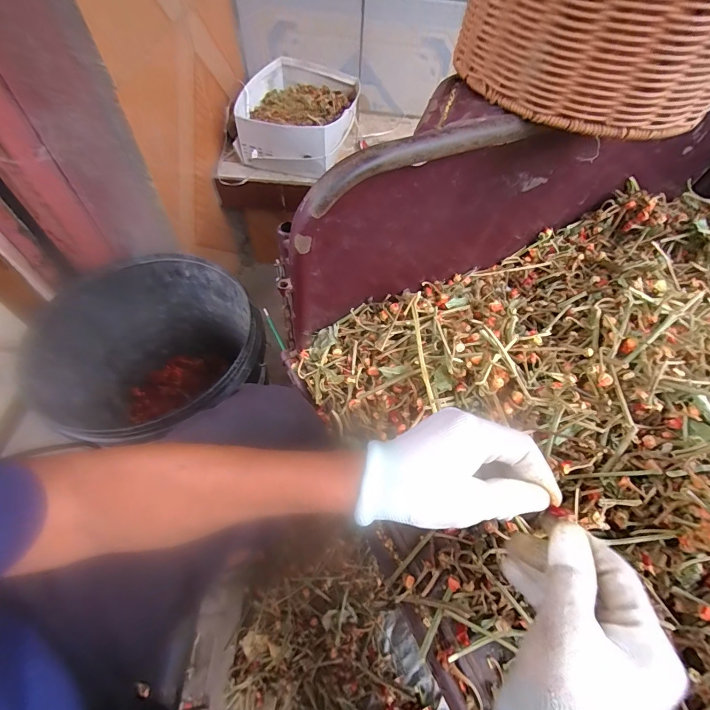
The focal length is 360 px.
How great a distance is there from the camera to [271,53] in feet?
2.988

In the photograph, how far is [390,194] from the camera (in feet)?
1.014

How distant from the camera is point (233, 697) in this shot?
22.70 inches

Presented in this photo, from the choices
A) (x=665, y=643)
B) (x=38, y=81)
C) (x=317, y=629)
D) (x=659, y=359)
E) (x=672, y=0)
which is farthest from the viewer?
(x=317, y=629)

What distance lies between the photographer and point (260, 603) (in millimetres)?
608

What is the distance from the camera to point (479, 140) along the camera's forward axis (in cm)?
28.5

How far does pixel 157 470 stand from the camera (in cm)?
25.9

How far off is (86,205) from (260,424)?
563 millimetres

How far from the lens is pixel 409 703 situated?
0.511 m

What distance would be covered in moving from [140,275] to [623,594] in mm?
700

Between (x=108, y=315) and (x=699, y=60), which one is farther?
(x=108, y=315)

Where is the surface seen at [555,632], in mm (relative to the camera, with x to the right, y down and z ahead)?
(105, 145, 187)

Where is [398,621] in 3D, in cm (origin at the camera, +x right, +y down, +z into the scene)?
(7.0, 43.4, 58.6)

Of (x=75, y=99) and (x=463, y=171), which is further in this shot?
(x=75, y=99)

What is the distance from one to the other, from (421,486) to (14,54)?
0.695 meters

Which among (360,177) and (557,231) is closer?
(360,177)

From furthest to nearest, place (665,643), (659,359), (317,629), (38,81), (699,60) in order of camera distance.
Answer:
(317,629) > (38,81) > (659,359) > (699,60) > (665,643)

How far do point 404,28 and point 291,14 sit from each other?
0.279 metres

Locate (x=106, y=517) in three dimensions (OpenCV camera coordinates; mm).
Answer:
(-176, 115, 255)

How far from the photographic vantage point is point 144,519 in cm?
25.6

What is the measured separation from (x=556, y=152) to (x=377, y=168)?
0.769 ft

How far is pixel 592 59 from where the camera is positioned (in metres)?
0.247

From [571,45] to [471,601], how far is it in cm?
43.1
